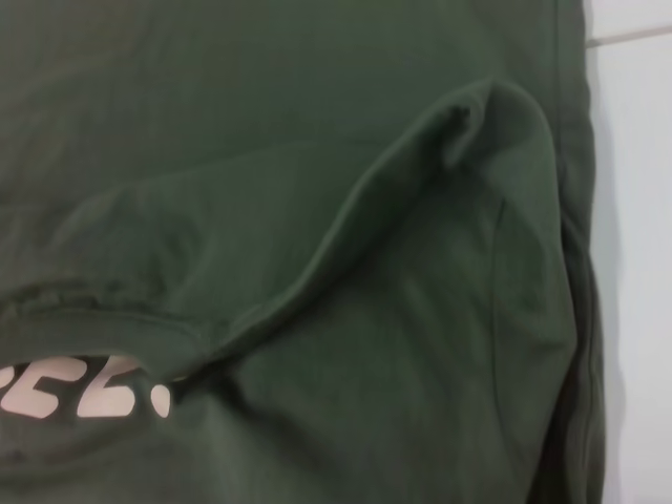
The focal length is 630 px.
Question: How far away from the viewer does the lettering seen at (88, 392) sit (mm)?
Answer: Somewhere near 293 mm.

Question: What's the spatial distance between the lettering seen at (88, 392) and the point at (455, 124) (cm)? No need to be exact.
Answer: 20 cm or so.

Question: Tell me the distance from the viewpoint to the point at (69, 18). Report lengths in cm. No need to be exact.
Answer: I'd say 44 cm.

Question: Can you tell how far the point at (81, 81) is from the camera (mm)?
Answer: Roughly 400 mm from the viewpoint.

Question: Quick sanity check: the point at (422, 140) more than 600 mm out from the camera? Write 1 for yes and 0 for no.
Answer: 0

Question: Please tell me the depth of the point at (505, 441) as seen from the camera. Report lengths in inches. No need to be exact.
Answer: The camera is 9 in from the point at (505, 441).

